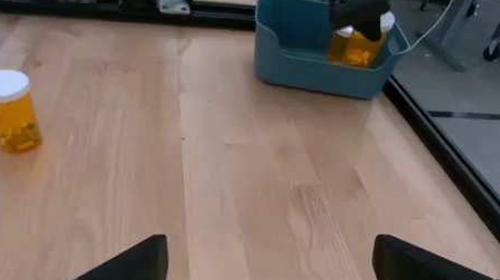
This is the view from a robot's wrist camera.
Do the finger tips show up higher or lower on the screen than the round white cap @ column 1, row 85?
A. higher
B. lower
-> B.
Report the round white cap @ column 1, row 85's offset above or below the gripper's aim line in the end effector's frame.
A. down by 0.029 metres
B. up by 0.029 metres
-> B.
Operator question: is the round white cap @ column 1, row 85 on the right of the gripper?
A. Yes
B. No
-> B.
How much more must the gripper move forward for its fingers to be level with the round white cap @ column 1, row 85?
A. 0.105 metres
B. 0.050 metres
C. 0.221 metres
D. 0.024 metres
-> C.
